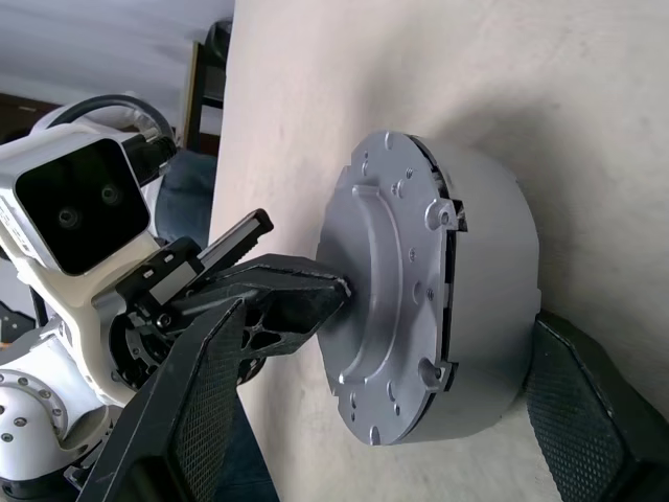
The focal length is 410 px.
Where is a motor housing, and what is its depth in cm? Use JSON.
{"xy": [487, 292], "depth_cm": 8.5}
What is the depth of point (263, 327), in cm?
12.9
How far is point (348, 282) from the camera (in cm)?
12.2
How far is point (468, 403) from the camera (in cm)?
8.8
